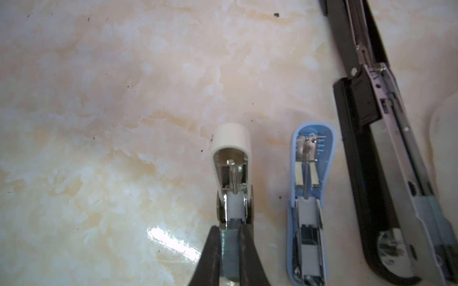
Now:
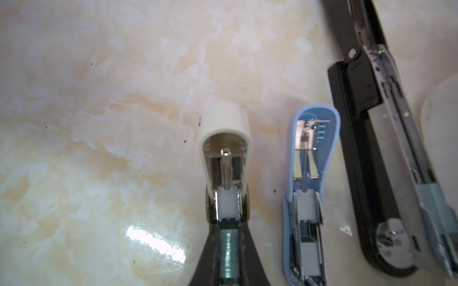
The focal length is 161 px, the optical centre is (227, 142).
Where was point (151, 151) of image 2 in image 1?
[173, 158]
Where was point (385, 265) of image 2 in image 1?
[386, 273]
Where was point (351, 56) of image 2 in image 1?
[353, 74]
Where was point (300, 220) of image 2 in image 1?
[301, 224]
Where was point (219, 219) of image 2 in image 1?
[228, 218]
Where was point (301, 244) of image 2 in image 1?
[302, 246]
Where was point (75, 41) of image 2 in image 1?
[116, 68]
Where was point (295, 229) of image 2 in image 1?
[297, 232]
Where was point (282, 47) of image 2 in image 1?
[289, 66]
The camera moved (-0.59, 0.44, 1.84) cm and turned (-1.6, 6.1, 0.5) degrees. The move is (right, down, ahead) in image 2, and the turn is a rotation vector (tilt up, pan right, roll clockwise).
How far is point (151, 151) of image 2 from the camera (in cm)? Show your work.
Same point in image 1: (173, 158)
Lens distortion: small
With the camera's turn undone = (173, 158) rotated by (1.6, -6.1, -0.5) degrees = (153, 155)
Shift in y = 155 − 151 = 4 px, too small to triangulate
Depth ≈ 12.9 cm
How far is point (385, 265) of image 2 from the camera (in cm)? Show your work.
Same point in image 1: (386, 273)
Lens distortion: small, but non-square pixels can throw off triangulation
Depth ≈ 10.7 cm
